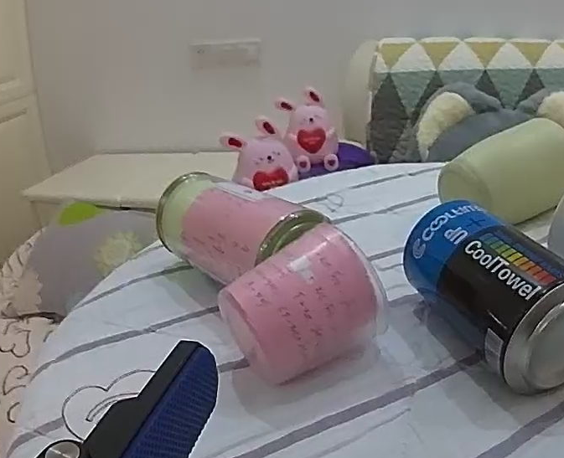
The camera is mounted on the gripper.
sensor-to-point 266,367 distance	0.240 metres
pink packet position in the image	not in this picture
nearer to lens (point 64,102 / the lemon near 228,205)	not in frame
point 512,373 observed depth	0.208 metres
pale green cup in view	yes
